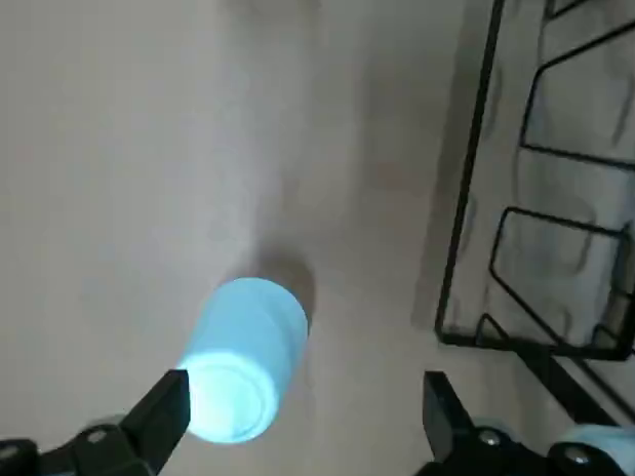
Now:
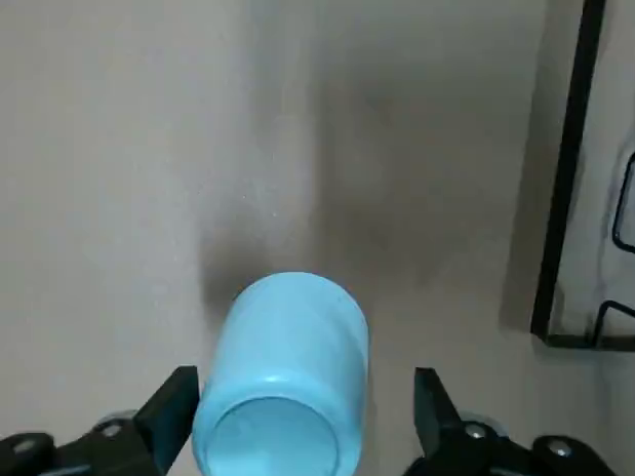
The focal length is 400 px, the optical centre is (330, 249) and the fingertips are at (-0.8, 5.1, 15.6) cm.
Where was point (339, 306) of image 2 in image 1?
[282, 305]
